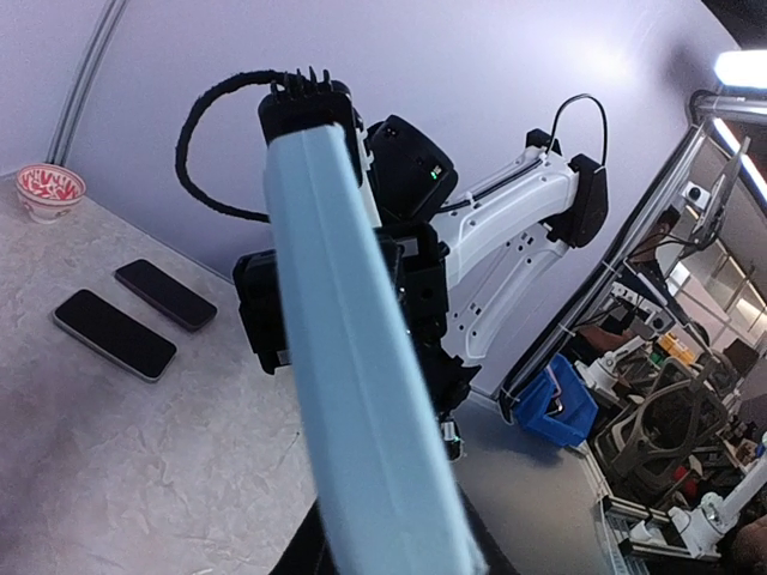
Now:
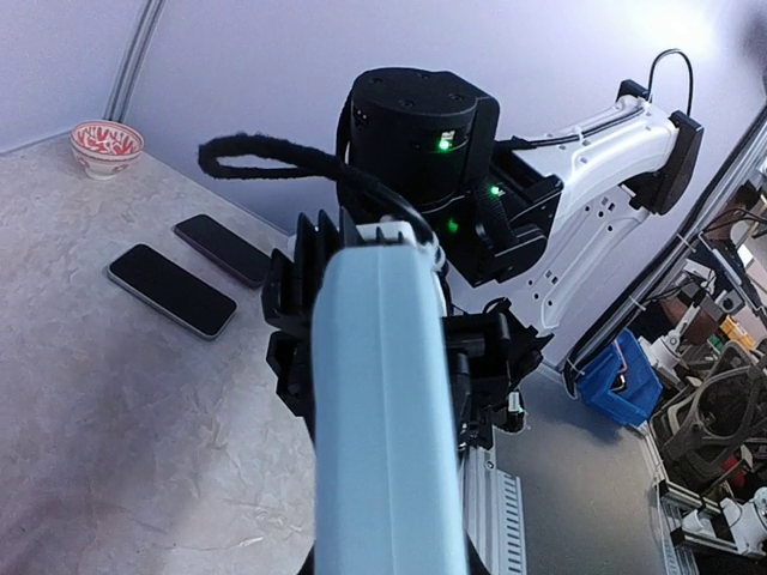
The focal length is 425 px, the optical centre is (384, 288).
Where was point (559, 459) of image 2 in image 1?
[498, 483]
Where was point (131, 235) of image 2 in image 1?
[74, 280]
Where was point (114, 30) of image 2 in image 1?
[59, 72]
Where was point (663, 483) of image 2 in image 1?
[606, 498]
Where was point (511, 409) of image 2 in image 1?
[447, 438]
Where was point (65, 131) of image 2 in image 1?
[8, 173]
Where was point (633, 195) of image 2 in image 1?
[550, 229]
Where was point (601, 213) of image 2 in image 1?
[520, 247]
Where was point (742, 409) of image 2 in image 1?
[687, 420]
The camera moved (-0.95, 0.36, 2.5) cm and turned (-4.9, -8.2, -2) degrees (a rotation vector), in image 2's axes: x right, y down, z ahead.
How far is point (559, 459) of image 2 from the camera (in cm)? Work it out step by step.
In image 1: (498, 483)
Lens distortion: too large to triangulate
Depth by eye ≈ 55.8 cm
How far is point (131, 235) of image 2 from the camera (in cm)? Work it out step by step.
In image 1: (74, 280)
Lens distortion: too large to triangulate
Depth by eye ≈ 45.8 cm
